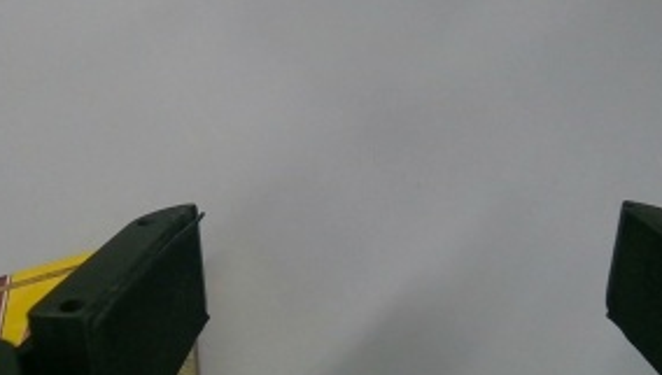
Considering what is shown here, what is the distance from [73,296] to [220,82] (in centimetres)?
16.4

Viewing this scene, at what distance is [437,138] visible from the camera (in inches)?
7.14

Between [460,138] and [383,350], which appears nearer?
[383,350]

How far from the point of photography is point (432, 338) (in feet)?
0.46

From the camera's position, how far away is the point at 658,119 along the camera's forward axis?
0.17 meters

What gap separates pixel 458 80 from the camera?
19.5 cm

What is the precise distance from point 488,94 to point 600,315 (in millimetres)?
89

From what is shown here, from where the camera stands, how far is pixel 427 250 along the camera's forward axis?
15.7cm

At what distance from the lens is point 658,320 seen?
0.08 metres

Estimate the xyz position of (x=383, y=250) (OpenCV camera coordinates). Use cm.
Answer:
(1.7, 2.0, 16.0)

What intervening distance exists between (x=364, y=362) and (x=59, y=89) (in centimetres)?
18.9

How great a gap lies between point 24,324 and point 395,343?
10.3cm

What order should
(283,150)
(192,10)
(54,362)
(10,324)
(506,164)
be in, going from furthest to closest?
(192,10), (283,150), (506,164), (10,324), (54,362)

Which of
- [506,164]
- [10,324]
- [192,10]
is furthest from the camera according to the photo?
[192,10]

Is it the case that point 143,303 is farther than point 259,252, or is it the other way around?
point 259,252

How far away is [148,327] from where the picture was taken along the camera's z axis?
3.03 inches

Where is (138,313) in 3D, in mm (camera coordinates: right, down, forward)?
(-28, 18, 74)

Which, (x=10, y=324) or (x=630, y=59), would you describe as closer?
(x=10, y=324)

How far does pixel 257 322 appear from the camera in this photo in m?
0.15

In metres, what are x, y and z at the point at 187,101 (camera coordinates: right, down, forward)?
(-0.060, -0.036, 0.217)

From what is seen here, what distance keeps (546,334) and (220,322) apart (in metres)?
0.10

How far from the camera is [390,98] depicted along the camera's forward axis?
196 millimetres

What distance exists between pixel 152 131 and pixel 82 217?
44 millimetres
